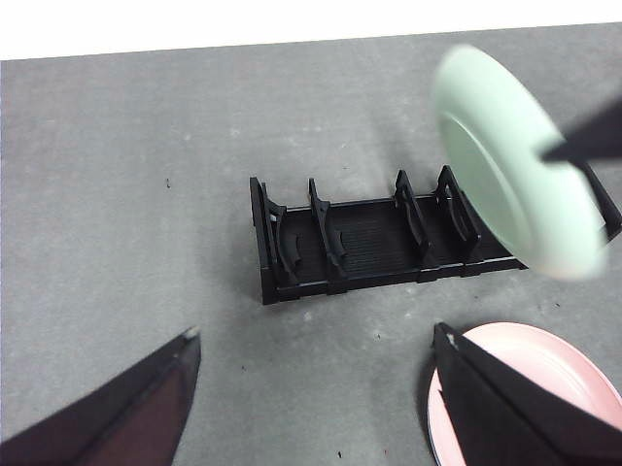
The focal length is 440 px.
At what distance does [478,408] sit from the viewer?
0.094 m

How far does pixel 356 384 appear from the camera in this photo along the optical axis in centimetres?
44.5

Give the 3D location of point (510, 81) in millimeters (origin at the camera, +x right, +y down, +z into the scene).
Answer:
(114, -91, 264)

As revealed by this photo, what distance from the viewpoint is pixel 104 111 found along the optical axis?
628mm

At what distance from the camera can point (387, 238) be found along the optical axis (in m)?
0.536

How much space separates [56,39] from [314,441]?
2.215 feet

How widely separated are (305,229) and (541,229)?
12.30 inches

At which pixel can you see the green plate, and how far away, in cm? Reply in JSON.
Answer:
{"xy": [505, 164], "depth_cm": 25.7}

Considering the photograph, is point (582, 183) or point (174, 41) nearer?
point (582, 183)

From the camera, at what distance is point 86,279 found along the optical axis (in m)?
0.484

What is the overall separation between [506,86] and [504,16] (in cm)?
66.8

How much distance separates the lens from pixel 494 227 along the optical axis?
0.317 metres

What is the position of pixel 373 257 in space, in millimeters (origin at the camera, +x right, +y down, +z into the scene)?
(65, 29, 520)

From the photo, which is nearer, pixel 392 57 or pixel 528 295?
pixel 528 295

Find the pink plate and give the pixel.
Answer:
(544, 379)

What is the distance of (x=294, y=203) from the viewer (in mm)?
564

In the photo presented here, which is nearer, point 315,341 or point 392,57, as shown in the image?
point 315,341

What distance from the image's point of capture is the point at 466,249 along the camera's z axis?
502mm

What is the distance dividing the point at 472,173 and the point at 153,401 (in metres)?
0.274

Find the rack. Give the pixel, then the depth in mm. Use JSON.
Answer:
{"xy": [370, 234], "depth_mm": 539}
